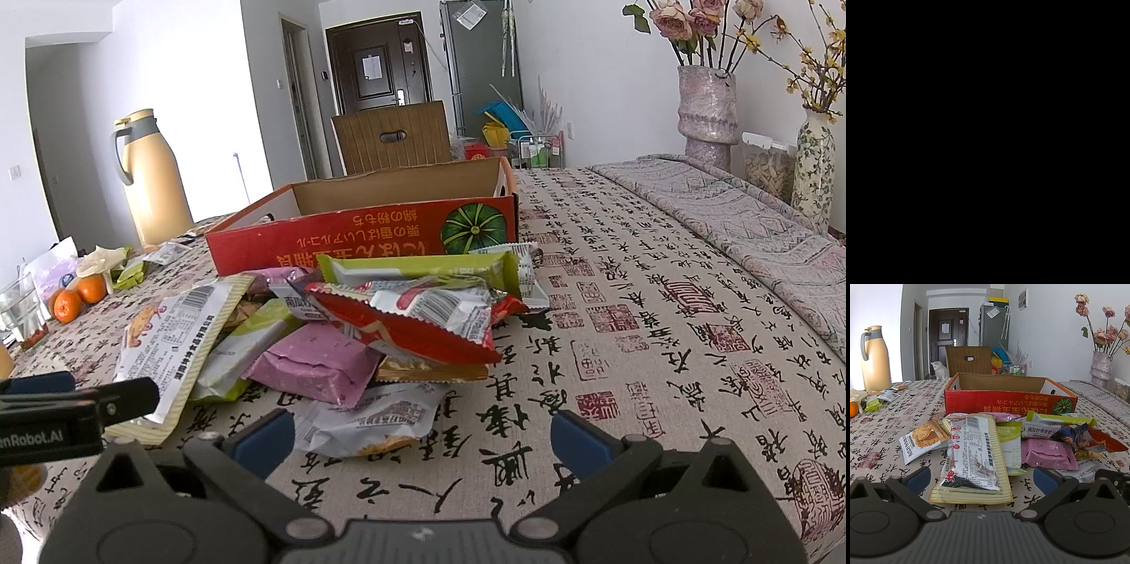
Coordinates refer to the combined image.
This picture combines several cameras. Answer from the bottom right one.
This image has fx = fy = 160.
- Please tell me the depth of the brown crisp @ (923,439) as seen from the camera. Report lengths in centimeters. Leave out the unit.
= 24.8
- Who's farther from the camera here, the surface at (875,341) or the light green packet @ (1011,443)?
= surface at (875,341)
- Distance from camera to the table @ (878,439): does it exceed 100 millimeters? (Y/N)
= Y
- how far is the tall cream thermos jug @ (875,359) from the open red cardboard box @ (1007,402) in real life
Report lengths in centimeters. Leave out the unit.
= 60.2
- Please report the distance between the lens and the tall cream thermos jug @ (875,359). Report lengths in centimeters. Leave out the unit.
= 52.7
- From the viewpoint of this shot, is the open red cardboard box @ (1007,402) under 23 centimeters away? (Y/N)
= N
